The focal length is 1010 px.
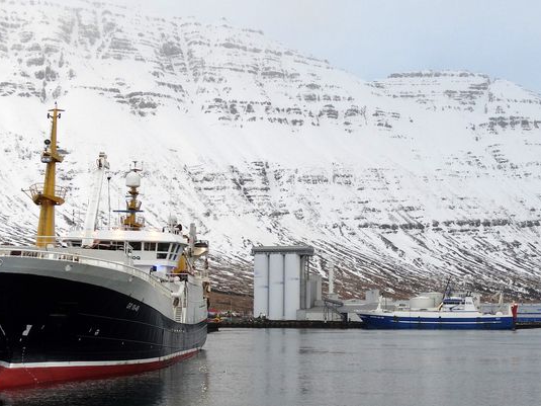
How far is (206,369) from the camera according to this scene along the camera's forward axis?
77.4 m

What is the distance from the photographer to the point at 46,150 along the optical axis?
67153mm

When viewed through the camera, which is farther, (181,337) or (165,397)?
(181,337)

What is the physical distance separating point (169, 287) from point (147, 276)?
973cm

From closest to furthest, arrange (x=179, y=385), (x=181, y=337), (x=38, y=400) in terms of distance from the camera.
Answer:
(x=38, y=400) → (x=179, y=385) → (x=181, y=337)

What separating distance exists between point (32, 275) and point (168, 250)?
19948 millimetres

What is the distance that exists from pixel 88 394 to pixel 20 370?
14.6 ft

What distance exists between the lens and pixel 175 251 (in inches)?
3006

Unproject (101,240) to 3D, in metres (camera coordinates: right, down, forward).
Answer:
(-12.27, 2.72, 73.06)

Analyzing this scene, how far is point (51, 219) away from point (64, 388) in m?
16.1

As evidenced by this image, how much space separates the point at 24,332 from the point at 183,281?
824 inches

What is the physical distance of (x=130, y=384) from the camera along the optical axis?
60.4 metres

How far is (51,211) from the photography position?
69461 mm

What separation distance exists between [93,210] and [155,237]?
4965mm

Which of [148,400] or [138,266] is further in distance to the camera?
[138,266]

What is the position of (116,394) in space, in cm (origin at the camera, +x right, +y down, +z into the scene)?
(-863, 1073, 5649)

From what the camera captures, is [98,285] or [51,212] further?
[51,212]

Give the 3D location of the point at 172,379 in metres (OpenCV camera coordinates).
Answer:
(-6.50, 11.66, 66.75)

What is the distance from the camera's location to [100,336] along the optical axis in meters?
59.9

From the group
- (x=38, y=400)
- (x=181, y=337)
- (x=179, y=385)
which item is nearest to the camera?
(x=38, y=400)

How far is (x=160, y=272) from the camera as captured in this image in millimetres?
74079

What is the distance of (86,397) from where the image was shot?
5488 cm

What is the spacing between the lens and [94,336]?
59.4 m
